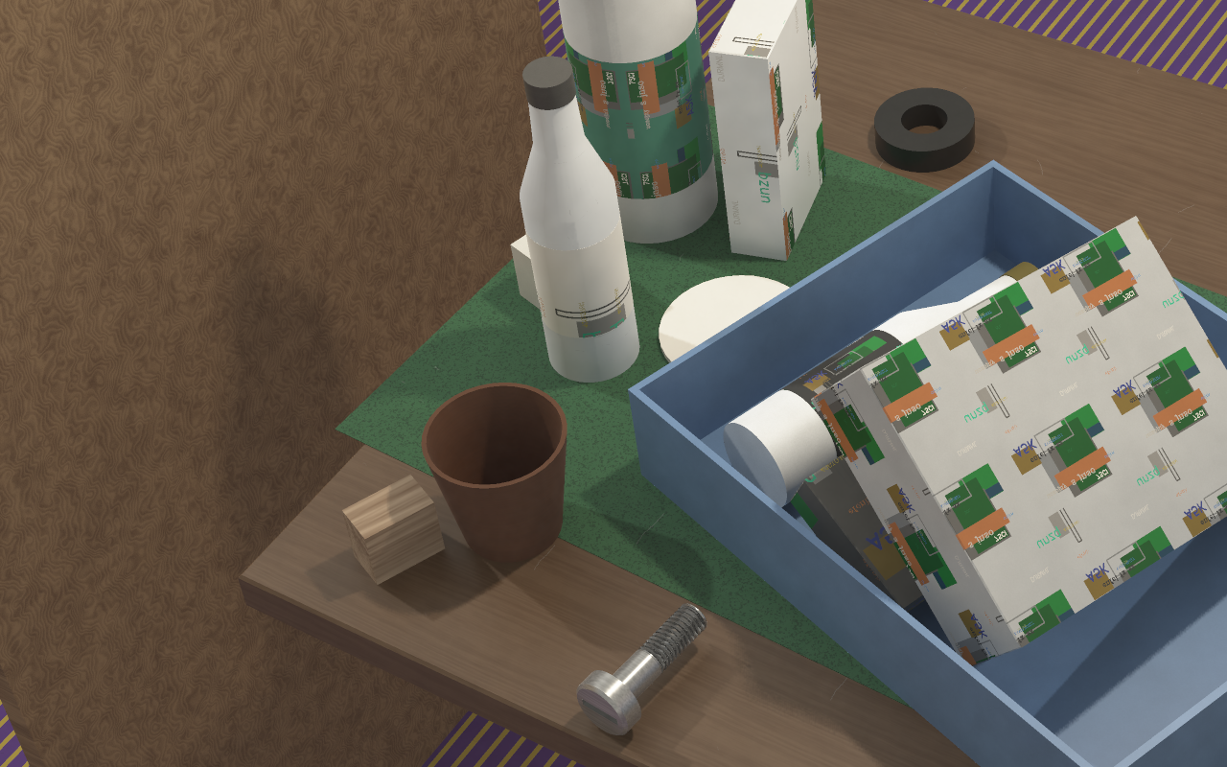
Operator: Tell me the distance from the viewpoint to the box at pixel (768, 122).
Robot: ~1.7 meters
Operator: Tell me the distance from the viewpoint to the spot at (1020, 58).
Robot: ~1.9 meters
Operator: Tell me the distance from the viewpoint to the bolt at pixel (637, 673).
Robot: ~1.5 meters
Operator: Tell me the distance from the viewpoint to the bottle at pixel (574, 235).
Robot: ~1.7 meters
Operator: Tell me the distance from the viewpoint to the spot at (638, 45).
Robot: ~1.7 meters
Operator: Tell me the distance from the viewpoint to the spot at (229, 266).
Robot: ~2.0 meters
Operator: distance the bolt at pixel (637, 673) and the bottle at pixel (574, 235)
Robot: ~0.3 meters
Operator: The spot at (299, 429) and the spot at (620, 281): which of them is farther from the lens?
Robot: the spot at (299, 429)
